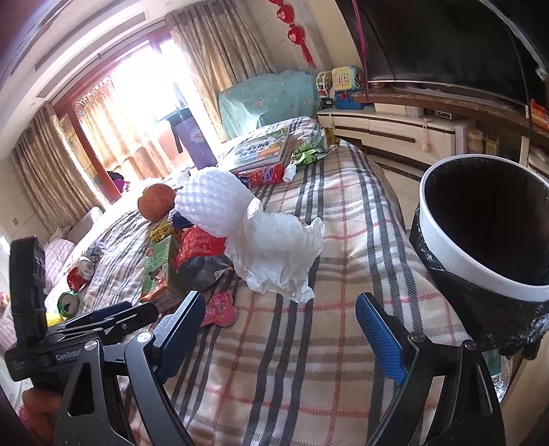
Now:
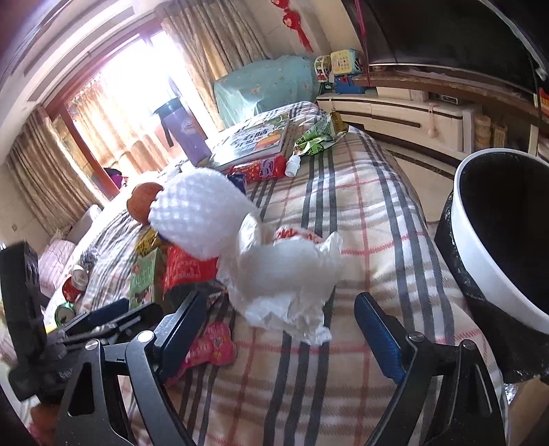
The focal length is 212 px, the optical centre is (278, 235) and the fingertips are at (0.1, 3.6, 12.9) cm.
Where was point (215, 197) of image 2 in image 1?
[228, 189]
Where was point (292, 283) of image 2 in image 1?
[283, 254]
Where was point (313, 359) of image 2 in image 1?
[299, 315]
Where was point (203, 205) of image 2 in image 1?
[219, 193]
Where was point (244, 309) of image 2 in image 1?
[245, 277]
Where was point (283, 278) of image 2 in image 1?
[277, 250]
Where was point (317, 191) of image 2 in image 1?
[308, 193]
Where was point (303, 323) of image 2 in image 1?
[292, 285]
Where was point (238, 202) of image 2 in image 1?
[245, 194]
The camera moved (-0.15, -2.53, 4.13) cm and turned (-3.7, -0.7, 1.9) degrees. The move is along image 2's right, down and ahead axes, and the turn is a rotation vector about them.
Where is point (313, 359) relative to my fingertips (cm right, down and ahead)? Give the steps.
In image 1: (299, 315)
Lens distortion: too large to triangulate
Depth ≈ 11.1 cm
Right of the camera ≈ 2.1 cm
Down from the camera ≈ 7.4 cm
From the fingertips = (right, down, depth) − fingertips = (2.1, 7.4, 11.1) − (0.1, 3.6, 12.9) = (2.0, 3.8, -1.8) cm
Is that point where the fingertips would close? no
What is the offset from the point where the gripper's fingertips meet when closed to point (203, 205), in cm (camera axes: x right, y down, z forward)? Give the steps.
In image 1: (219, 193)
Lens distortion: small
Corrected for the turn = (219, 193) rotated by (3.7, 0.7, -1.9) degrees = (219, 181)
Parallax in y = 181 − 205 = -24 px
Pixels from centre = 181 − 235 = -54 px
Depth = (focal length × move down − pixels from centre × move ahead) / parallax = (212 × (-2.53) − (-54) × 4.13) / (-24) = (-536.36 − (-223.02)) / (-24) = -313.34 / (-24) = 13.1 cm
Right of the camera ≈ -4.9 cm
Down from the camera ≈ -2.0 cm
From the fingertips = (right, down, depth) − fingertips = (-4.9, -2.0, 13.1) − (0.1, 3.6, 12.9) = (-5.0, -5.6, 0.2) cm
Is that point where the fingertips would close? no
